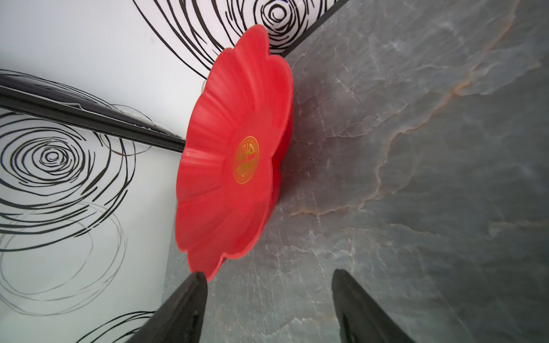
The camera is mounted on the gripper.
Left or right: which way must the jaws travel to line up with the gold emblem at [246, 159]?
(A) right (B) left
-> B
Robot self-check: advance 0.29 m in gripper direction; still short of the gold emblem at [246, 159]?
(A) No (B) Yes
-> A
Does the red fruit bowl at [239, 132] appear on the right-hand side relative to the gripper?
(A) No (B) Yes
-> A
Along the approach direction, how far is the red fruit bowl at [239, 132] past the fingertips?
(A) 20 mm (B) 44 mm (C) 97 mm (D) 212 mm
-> D
